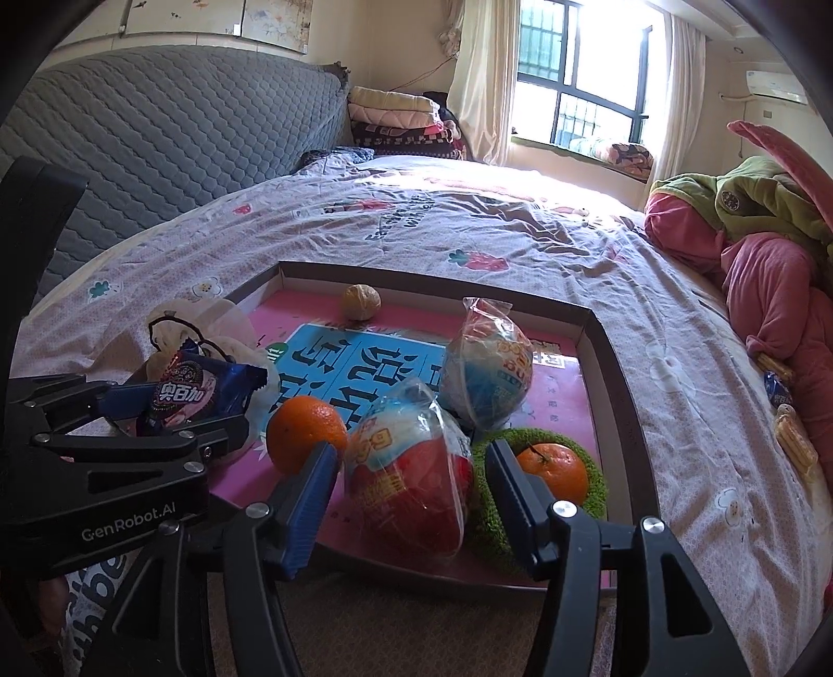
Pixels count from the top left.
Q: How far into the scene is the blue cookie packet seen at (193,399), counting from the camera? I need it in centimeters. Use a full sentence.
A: Relative to the camera, the blue cookie packet seen at (193,399) sits at a depth of 13.2 cm.
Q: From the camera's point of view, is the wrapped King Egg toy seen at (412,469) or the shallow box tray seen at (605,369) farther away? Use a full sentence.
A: Of the shallow box tray seen at (605,369) and the wrapped King Egg toy seen at (412,469), the camera is farther from the shallow box tray.
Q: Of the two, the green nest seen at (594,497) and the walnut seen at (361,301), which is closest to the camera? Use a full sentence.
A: Of the two, the green nest seen at (594,497) and the walnut seen at (361,301), the one nearest the camera is the green nest.
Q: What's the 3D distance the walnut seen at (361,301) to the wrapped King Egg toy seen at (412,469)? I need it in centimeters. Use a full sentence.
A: The actual distance between the walnut seen at (361,301) and the wrapped King Egg toy seen at (412,469) is close to 17.1 cm.
